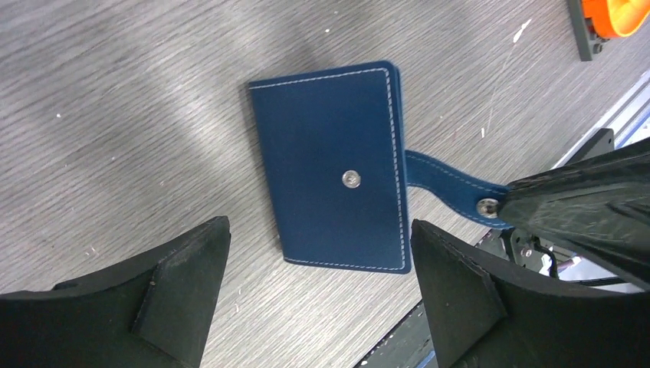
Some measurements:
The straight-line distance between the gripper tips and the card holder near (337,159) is 3 cm.
